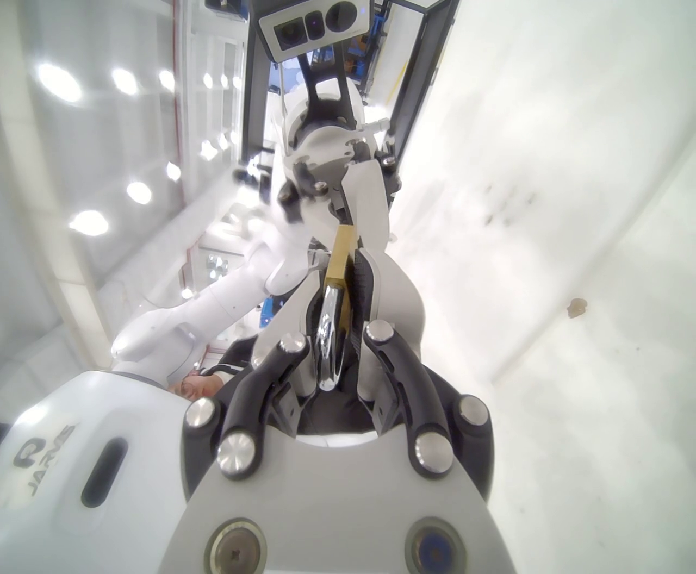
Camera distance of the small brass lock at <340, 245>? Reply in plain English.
0.13 meters or so.

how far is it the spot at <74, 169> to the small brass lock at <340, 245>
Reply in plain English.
Just about 4.58 meters.

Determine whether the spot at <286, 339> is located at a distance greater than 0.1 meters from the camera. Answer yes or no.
no

